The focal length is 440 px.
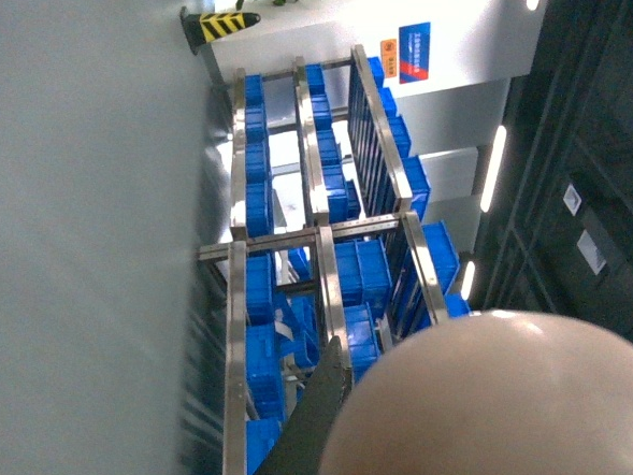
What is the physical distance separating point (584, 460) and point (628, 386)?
1.6 cm

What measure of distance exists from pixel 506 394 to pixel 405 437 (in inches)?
0.76

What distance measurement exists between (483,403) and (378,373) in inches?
0.89

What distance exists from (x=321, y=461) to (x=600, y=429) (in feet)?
0.166

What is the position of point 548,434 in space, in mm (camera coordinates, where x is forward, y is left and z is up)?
(67, -38, -32)

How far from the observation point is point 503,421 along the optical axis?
7.1 cm

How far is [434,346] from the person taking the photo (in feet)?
0.284

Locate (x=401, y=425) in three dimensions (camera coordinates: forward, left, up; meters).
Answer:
(0.077, -0.016, -0.034)

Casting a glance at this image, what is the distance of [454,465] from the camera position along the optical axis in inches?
2.70

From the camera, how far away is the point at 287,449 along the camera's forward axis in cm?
9.2

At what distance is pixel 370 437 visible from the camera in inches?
3.10

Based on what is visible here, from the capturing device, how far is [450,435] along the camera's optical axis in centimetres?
7.2

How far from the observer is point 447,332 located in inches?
3.47

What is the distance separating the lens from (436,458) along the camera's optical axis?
70 millimetres

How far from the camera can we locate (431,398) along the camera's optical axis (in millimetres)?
79

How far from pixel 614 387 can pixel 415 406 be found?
34 millimetres

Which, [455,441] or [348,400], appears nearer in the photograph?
[455,441]

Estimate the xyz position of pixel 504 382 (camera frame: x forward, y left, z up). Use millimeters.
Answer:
(76, -34, -26)
